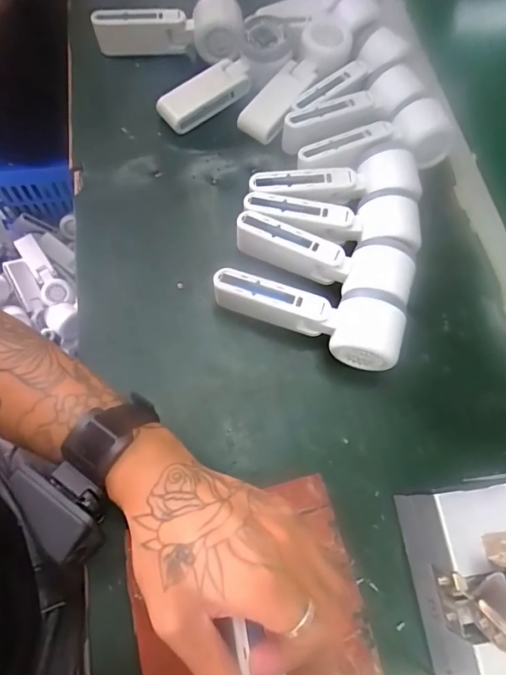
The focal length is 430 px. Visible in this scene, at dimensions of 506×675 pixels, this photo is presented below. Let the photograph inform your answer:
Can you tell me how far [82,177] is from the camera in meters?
0.431

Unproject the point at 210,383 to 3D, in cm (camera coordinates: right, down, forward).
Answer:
(-3.7, 3.9, 37.6)

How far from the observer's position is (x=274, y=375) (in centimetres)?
38.1

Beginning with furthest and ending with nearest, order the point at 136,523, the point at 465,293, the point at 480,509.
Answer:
the point at 465,293 > the point at 480,509 > the point at 136,523

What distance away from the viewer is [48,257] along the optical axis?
848mm

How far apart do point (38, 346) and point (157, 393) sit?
10.2 cm

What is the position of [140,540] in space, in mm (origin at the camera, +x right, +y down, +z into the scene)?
(-63, 115, 250)

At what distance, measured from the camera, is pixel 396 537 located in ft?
1.127

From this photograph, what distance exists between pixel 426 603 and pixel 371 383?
0.546 ft

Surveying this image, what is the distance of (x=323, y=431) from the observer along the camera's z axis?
0.370m

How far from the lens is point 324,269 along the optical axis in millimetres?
389

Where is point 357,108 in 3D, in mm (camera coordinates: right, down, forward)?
(108, -237, 440)

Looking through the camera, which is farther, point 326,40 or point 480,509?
point 326,40

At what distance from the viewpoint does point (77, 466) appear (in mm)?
273

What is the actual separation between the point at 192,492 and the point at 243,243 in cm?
23.8

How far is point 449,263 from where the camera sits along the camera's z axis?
0.429 meters

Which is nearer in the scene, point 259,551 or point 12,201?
point 259,551

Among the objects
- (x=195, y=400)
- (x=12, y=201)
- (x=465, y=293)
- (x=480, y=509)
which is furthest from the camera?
(x=12, y=201)

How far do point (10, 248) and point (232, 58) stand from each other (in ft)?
1.917

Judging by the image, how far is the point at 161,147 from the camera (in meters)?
0.445

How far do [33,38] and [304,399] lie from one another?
564 mm

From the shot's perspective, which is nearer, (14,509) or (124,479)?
(124,479)

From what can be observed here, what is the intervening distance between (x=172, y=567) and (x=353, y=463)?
181 mm
